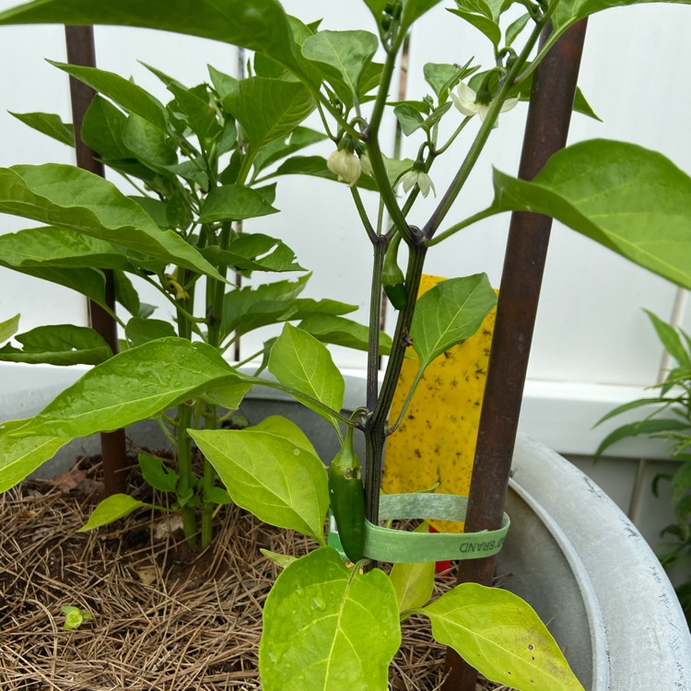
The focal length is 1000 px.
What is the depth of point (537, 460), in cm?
57.6
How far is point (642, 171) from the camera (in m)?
0.311
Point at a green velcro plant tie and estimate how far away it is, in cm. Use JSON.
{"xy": [428, 541], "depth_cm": 42.3}
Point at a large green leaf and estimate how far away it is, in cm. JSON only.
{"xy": [133, 388], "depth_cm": 37.3}
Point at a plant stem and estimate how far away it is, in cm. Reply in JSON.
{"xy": [389, 382], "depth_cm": 39.8}
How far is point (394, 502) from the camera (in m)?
0.454
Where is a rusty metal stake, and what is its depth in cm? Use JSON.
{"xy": [98, 313], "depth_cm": 55.1}
